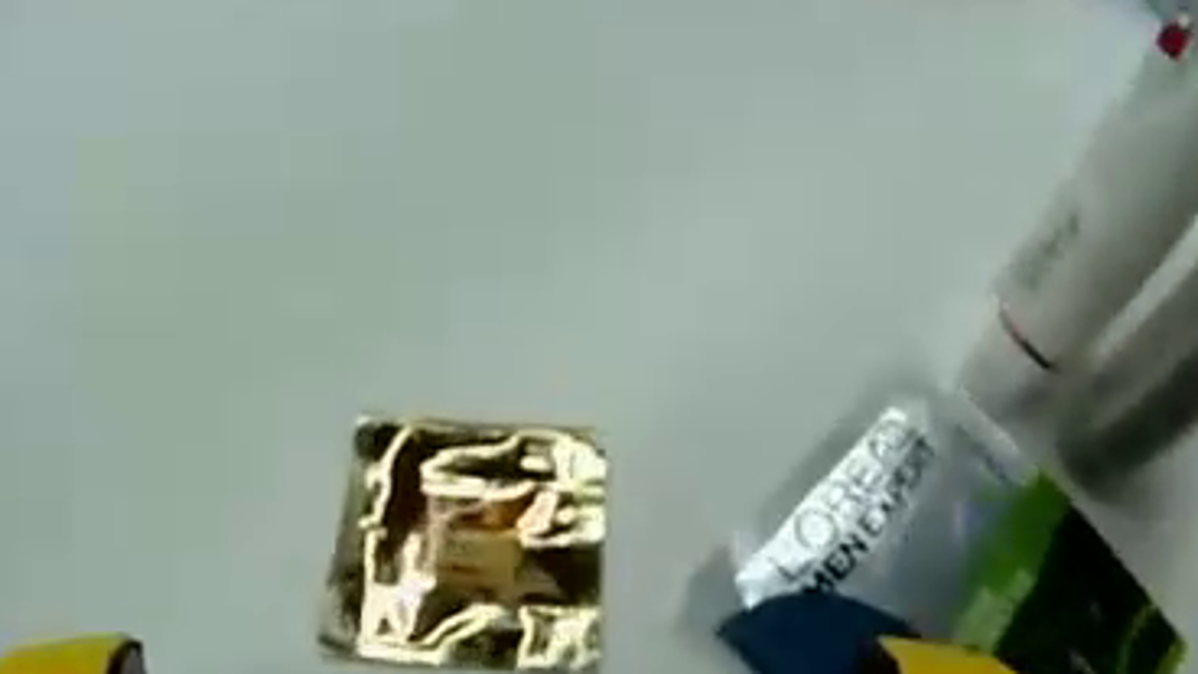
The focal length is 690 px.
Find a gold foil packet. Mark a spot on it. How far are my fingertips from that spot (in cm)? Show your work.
Where the fingertips would meet: at (492, 607), depth ≈ 12.4 cm
Gold foil packet: at (473, 525), depth ≈ 16.5 cm
Forward = object depth - fingertip depth = 16.5 - 12.4 = 4.1 cm
Right of the fingertips ≈ -0.5 cm
Down from the fingertips ≈ -0.5 cm
Distance = √(forward² + right² + down²) = √(4.1² + (-0.5)² + (-0.5)²) = 4.2 cm
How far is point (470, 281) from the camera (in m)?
0.209
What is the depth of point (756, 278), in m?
0.214
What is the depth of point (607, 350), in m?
0.196
